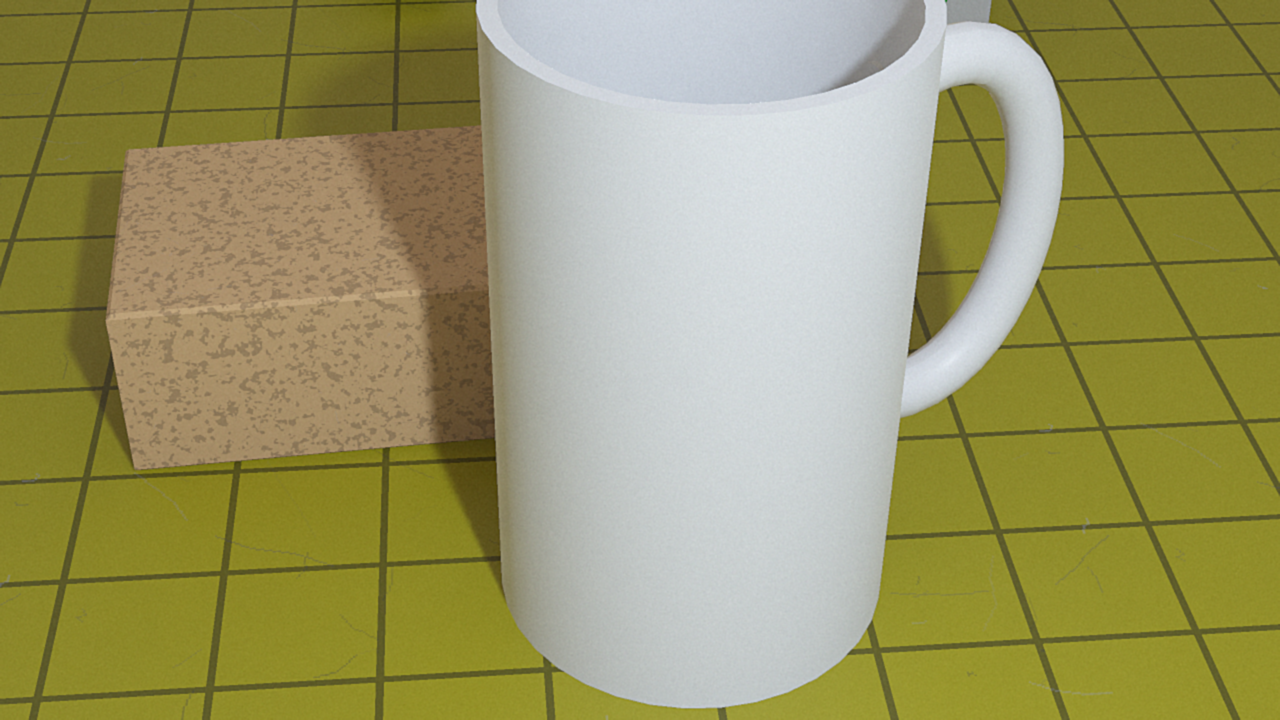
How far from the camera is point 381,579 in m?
0.336

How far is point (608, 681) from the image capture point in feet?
1.029

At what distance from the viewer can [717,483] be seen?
0.930ft

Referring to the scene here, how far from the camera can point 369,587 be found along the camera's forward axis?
33.5cm

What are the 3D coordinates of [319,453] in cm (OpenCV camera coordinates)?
(-6.2, 1.8, 36.4)

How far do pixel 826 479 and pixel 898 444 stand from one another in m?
0.081

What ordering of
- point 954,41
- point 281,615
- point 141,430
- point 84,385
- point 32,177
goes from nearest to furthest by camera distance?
point 954,41 < point 281,615 < point 141,430 < point 84,385 < point 32,177

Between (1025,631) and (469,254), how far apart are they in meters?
0.122

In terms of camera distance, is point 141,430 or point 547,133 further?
point 141,430

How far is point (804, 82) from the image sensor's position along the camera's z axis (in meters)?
0.310

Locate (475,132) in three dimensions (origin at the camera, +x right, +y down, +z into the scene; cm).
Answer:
(-3.4, -4.7, 39.1)

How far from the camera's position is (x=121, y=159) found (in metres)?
0.451

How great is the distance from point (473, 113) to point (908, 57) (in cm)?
22.7

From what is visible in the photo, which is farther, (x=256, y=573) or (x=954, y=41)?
(x=256, y=573)

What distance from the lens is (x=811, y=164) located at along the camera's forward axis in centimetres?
25.3

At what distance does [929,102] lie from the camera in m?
0.267

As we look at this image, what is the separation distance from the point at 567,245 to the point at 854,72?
0.211ft

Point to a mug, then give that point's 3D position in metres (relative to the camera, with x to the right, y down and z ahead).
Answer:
(725, 316), at (0.012, -0.006, 0.265)
